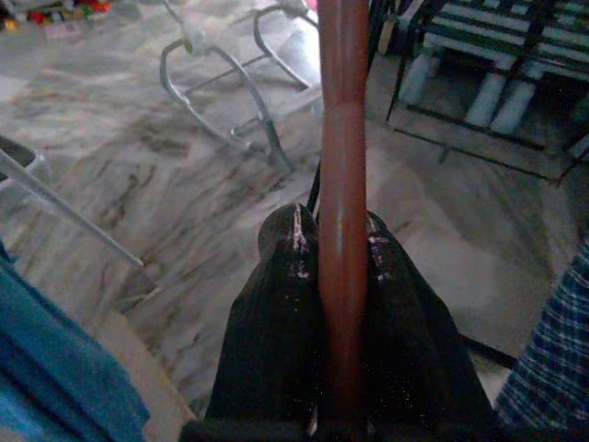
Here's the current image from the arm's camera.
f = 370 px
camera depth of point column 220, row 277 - 87.1 cm
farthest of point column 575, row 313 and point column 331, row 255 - Point column 575, row 313
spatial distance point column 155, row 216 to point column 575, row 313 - 89.0 cm
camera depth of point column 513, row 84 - 114.6 cm
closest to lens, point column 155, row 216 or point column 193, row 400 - Point column 193, row 400
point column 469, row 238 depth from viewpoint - 96.5 cm
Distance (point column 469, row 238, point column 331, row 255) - 100.8 cm
